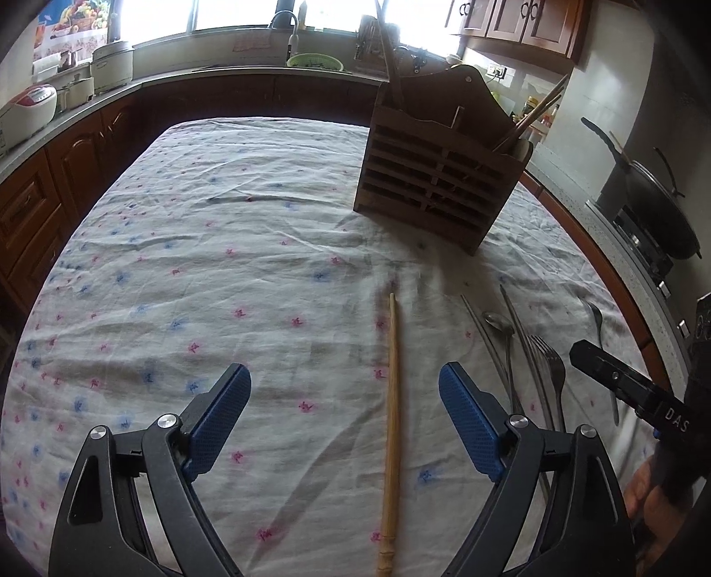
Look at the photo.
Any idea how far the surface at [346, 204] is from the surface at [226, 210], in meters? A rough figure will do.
Estimated: 0.12 meters.
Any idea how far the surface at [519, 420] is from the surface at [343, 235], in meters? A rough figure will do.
Estimated: 0.21 meters.
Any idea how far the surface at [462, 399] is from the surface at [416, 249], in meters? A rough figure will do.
Estimated: 0.18 meters.
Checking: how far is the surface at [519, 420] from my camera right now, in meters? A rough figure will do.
The surface at [519, 420] sits about 0.07 meters away.
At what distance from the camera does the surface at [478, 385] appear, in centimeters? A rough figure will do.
It's about 17 centimeters away.
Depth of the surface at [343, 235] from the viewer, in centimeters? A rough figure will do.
About 25 centimeters from the camera.
